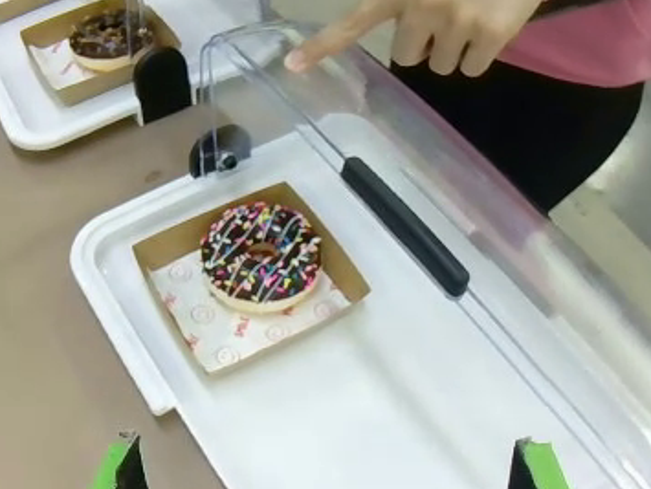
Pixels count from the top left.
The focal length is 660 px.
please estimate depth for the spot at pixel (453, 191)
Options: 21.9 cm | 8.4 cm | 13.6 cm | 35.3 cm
35.3 cm
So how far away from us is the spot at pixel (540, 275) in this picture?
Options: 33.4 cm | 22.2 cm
33.4 cm
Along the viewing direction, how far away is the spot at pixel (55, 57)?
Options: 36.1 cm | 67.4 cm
67.4 cm
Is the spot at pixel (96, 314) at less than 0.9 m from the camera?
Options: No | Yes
Yes
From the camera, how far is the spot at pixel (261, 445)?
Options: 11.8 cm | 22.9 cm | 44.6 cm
44.6 cm
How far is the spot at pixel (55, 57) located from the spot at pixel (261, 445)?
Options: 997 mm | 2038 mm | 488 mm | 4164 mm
488 mm
